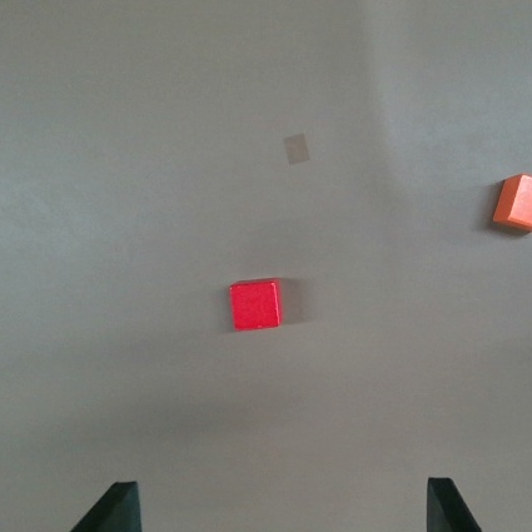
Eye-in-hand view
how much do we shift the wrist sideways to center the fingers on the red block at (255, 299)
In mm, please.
left 54 mm

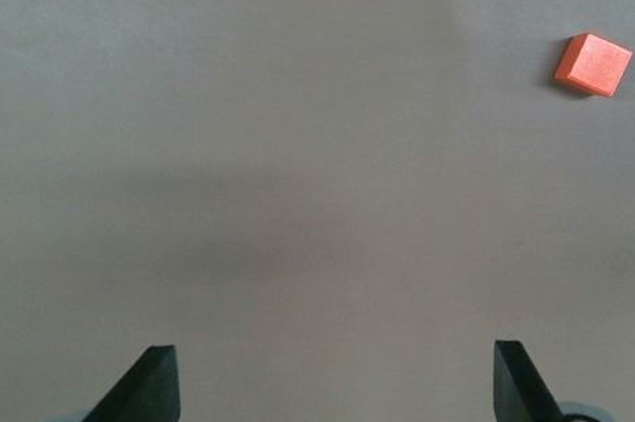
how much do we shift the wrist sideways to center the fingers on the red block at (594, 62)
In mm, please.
right 226 mm

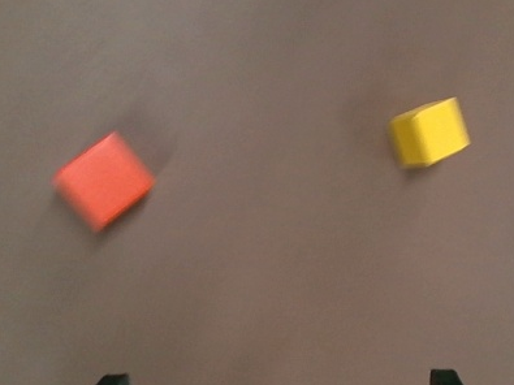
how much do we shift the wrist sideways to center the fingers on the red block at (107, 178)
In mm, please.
left 143 mm

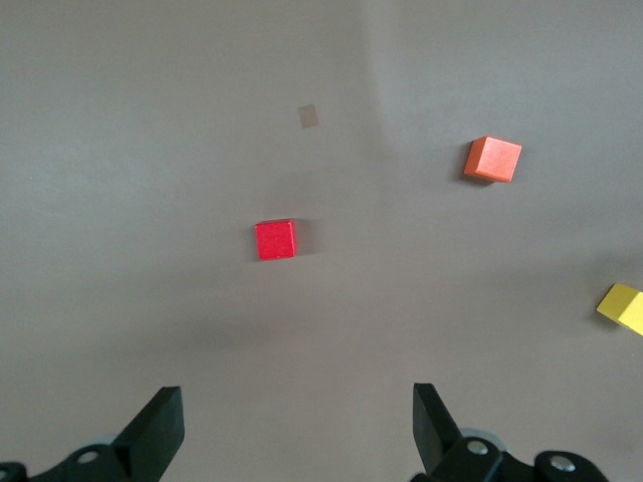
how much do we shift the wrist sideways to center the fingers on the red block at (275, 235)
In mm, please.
left 55 mm

